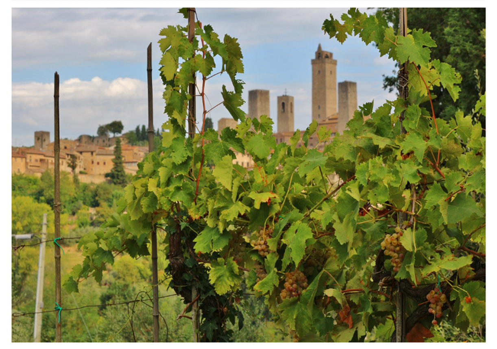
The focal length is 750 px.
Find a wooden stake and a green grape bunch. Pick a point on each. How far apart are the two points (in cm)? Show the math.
Wooden stake: pixel (402, 216), depth ≈ 299.6 cm
Green grape bunch: pixel (394, 248), depth ≈ 288.5 cm
Offset across the image ≈ 13.0 cm
Depth offset = 299.6 - 288.5 = 11.1 cm
Straight-line distance = √(offset across the image² + depth offset²) = √(13.0² + 11.1²) = 17.1 cm
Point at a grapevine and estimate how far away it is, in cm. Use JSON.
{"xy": [306, 202], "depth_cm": 329.9}
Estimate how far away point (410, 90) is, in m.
3.061
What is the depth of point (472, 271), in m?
2.928
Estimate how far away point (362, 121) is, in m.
3.262
